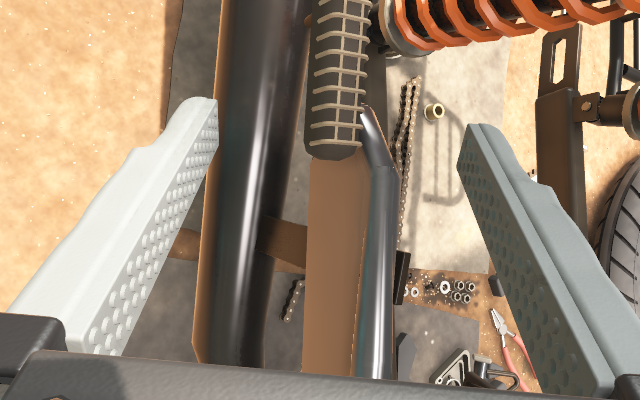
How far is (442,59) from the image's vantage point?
2.841 feet

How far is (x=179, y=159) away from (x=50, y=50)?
0.57 m

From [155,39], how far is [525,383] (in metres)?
0.87

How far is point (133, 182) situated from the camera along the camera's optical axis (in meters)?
0.11

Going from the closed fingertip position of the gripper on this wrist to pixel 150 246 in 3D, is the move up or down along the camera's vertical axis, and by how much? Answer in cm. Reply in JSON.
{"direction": "down", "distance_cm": 3.2}

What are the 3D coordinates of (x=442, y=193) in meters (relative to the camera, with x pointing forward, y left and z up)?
(0.857, -0.210, 0.011)

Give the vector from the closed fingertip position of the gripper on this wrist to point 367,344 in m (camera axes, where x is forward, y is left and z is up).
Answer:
(0.083, -0.017, -0.094)

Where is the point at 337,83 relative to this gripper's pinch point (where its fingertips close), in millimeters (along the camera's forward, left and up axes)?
(66, -1, 32)

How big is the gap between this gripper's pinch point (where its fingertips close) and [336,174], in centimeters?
11.7

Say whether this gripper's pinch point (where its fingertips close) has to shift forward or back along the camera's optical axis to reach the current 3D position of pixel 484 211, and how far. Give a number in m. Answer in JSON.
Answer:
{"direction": "back", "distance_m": 0.030}

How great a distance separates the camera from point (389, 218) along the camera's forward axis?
0.828 ft

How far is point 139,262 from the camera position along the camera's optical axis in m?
0.10

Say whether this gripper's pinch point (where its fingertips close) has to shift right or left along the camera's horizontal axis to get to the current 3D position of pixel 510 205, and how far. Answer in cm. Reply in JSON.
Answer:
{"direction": "right", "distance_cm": 4.0}

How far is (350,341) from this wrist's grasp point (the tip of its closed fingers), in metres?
0.14

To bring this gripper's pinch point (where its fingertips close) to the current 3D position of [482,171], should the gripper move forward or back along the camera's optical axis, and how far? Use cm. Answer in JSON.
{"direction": "back", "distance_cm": 2.5}

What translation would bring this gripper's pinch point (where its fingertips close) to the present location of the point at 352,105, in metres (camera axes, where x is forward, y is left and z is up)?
(0.071, -0.009, 0.023)

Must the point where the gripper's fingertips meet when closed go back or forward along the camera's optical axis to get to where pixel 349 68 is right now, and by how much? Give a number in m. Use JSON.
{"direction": "forward", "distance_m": 0.068}

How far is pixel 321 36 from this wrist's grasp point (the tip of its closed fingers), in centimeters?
8.6

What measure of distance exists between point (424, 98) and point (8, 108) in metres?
0.60

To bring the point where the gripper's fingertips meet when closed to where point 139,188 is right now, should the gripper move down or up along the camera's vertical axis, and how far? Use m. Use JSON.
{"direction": "down", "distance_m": 0.019}
